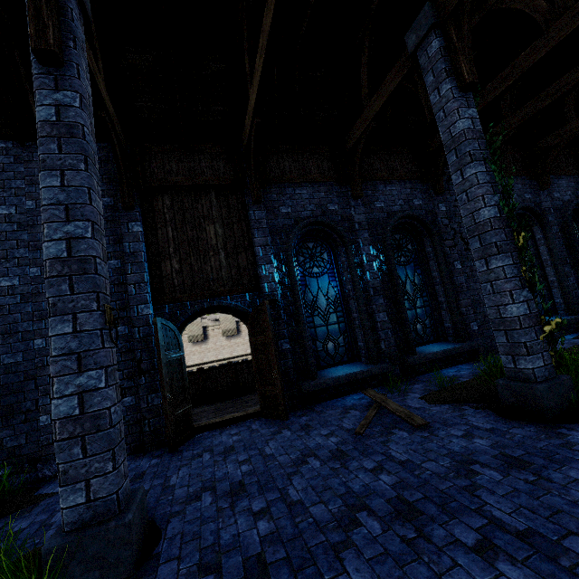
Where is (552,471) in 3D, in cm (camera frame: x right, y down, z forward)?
(272, 189, 300)

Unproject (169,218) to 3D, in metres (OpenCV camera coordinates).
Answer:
(-2.93, -1.74, 7.08)

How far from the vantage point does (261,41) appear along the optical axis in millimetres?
5062

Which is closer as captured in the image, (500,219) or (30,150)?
(500,219)

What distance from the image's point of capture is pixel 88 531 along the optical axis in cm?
260

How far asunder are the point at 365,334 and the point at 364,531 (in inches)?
209

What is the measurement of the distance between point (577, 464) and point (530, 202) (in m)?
10.9

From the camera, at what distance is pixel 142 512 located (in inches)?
122

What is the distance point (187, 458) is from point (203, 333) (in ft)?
70.9

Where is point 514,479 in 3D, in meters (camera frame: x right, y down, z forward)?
(2.32, 1.96, 2.98)

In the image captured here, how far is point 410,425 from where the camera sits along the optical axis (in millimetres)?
4828

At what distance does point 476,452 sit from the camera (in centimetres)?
363

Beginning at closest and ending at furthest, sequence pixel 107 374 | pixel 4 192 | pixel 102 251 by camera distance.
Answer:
pixel 107 374 → pixel 102 251 → pixel 4 192

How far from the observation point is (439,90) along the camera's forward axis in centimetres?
514

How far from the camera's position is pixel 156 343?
5914 millimetres

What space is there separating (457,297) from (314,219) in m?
5.12

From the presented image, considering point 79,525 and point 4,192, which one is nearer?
point 79,525

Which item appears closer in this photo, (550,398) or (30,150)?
(550,398)

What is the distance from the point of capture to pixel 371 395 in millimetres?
6188

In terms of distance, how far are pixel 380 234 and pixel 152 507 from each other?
7.96m

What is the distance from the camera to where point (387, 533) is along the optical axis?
258 cm

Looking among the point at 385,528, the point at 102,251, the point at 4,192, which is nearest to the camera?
the point at 385,528

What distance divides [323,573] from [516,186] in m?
13.1
